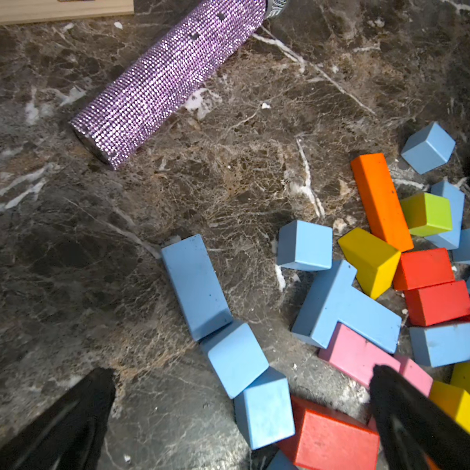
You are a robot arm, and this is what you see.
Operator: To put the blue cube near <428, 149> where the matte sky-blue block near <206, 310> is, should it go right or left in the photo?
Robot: left
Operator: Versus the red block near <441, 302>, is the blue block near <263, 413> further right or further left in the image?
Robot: left
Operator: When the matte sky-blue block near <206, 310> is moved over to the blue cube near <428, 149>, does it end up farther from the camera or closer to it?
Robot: farther
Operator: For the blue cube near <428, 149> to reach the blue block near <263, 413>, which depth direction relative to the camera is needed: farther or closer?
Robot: closer
